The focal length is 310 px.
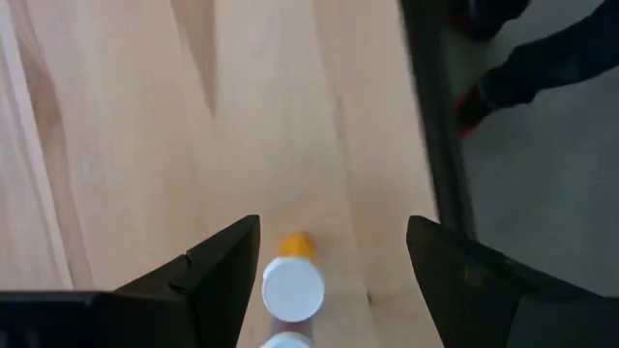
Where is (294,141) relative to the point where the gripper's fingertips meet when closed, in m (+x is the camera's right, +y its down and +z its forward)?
(-0.021, -0.041, 0.089)

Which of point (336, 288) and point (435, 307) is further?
point (336, 288)

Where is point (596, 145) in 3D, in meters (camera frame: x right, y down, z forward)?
(0.733, -0.080, 0.796)

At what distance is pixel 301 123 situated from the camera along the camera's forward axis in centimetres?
19.8

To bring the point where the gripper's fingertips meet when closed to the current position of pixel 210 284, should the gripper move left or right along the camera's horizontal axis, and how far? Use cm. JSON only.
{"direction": "left", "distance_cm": 3.1}

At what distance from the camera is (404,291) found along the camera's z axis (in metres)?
0.204

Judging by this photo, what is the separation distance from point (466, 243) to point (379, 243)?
122mm

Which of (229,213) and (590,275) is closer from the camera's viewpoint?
(229,213)

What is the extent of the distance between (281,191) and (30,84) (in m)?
0.169

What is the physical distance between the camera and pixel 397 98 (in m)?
0.200

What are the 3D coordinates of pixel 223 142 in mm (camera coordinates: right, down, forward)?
(-55, -21, 197)

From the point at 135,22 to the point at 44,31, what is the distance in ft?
0.184

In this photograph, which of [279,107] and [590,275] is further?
[590,275]

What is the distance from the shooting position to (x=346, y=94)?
0.652ft

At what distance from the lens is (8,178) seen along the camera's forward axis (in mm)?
193

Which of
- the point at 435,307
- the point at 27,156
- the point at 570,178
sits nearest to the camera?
the point at 435,307

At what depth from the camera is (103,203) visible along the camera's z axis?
19.6cm

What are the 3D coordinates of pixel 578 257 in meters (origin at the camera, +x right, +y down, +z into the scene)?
(0.698, 0.212, 0.807)

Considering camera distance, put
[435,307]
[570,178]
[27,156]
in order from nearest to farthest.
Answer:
[435,307]
[27,156]
[570,178]

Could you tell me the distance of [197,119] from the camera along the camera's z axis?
0.644ft

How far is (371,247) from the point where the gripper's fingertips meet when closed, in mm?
101

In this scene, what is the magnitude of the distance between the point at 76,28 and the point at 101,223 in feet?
0.402

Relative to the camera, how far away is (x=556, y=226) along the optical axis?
80.3 cm

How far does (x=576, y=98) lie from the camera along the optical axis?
0.789 metres

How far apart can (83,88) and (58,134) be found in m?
0.033

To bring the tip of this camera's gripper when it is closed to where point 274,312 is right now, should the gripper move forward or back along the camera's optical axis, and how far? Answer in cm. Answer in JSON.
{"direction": "forward", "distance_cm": 2.5}
